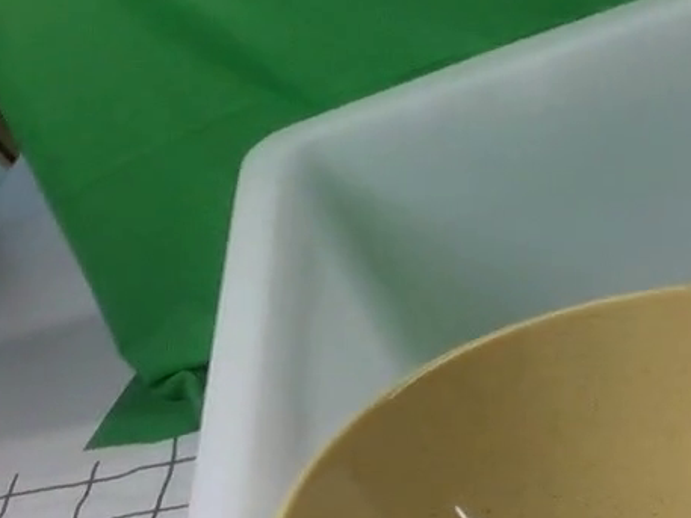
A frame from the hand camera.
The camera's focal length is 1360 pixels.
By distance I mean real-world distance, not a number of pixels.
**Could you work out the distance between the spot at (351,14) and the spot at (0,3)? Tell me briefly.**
About 6.6 inches apart.

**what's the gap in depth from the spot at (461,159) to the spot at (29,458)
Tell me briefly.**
About 5.2 inches.

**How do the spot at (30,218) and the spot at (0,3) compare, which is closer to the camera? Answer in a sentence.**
The closer one is the spot at (0,3).

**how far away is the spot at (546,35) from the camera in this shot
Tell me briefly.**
Looks like 24.5 inches.

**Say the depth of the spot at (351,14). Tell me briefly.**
25.3 inches from the camera.

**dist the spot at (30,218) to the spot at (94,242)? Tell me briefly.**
Looks like 14.8 inches.

